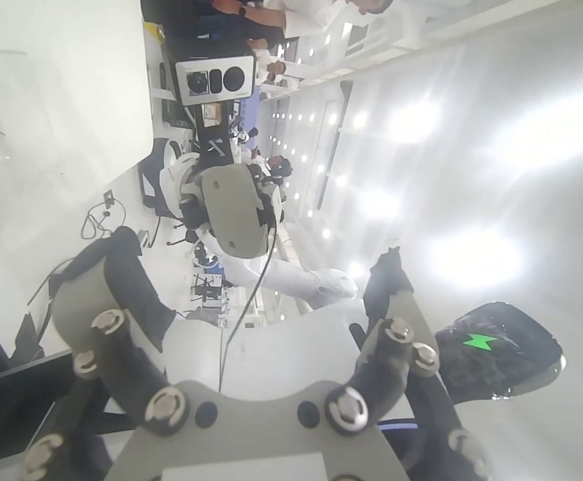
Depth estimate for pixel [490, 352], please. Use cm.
53.3 centimetres
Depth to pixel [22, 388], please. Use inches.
18.0 inches
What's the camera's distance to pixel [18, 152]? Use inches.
8.5 inches
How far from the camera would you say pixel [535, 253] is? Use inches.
124.6 inches
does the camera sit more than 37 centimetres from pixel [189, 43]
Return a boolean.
false
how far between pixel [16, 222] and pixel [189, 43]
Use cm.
25.3 centimetres
